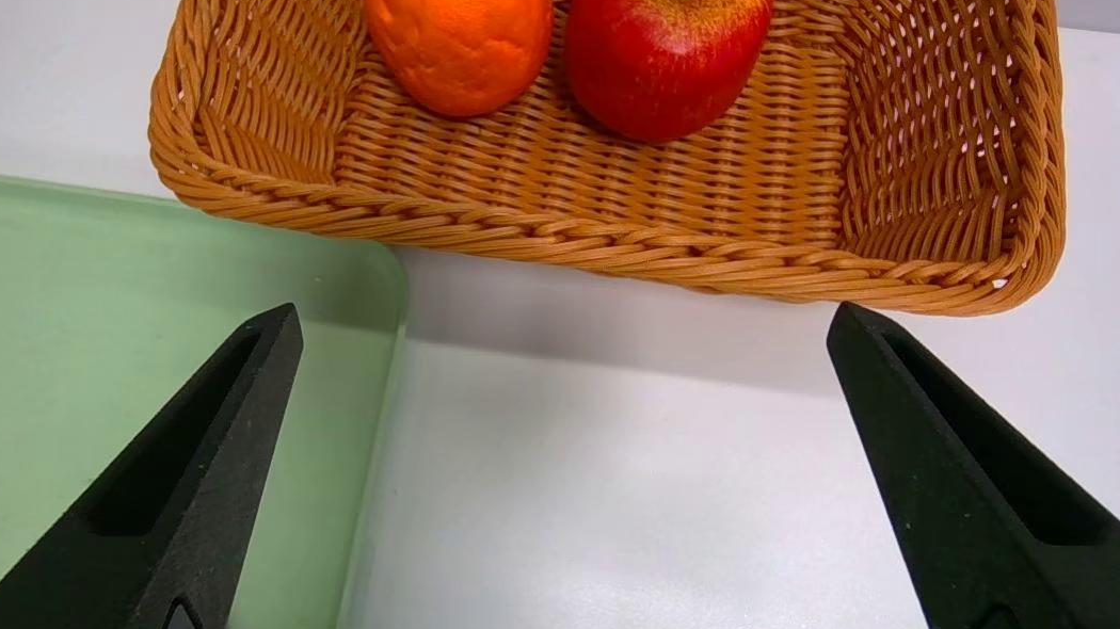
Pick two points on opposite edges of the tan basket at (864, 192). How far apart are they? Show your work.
Actual span ~ 29.1 cm
Opposite edges: (150, 140), (1061, 140)
Span in pixels = 1061 - 150 = 911 px
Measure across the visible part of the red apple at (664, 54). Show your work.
Actual span ~ 7.2 cm
Opposite edges: (565, 54), (757, 54)
Span in pixels = 757 - 565 = 192 px
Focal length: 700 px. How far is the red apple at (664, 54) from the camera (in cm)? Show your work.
Distance = focal length * actual span / span in pixels = 700 * 7.2 / 192 = 26.2 cm
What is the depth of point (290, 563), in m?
0.271
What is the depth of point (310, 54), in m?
0.290
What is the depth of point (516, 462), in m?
0.286
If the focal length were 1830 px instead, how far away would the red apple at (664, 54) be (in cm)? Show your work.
Distance = focal length * actual span / span in pixels = 1830 * 7.2 / 192 = 68.6 cm
